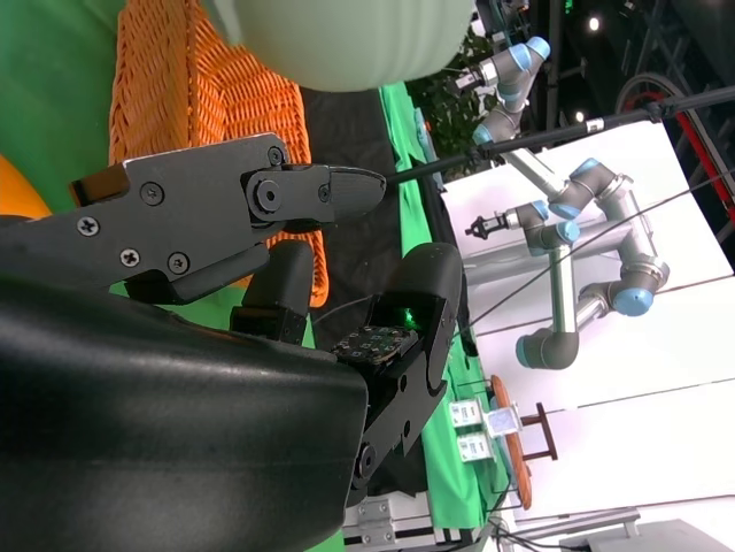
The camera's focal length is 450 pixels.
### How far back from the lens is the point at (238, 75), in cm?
Approximately 45cm.

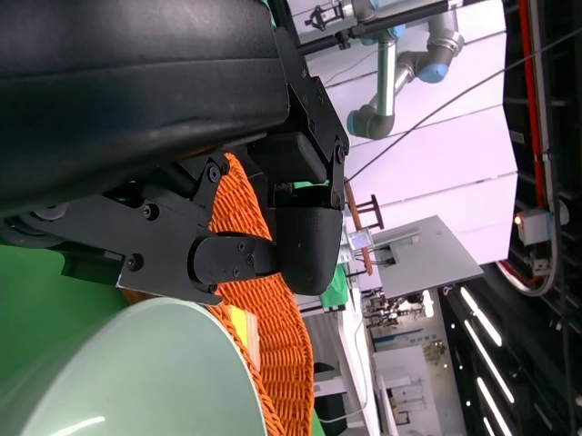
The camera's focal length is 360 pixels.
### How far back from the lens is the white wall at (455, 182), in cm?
Approximately 208cm.

